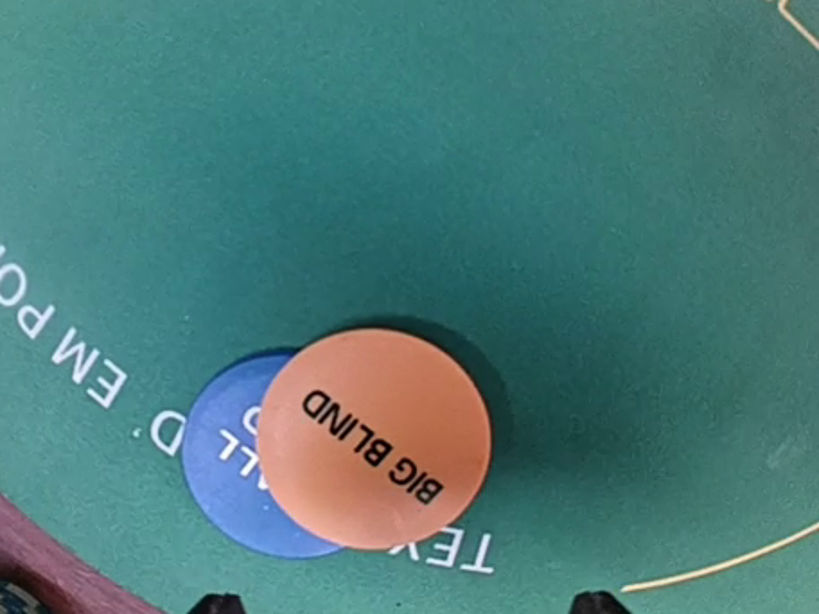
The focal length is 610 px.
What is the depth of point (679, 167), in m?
0.124
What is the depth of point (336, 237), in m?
0.126
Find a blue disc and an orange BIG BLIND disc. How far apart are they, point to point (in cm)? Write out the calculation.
Blue disc: pixel (221, 465), depth ≈ 12.8 cm
Orange BIG BLIND disc: pixel (374, 438), depth ≈ 12.3 cm
Offset across the image ≈ 3.5 cm
Depth offset = 12.8 - 12.3 = 0.5 cm
Distance = sqrt(offset across the image^2 + depth offset^2) = sqrt(3.5^2 + 0.5^2) = 3.5 cm
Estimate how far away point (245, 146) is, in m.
0.123
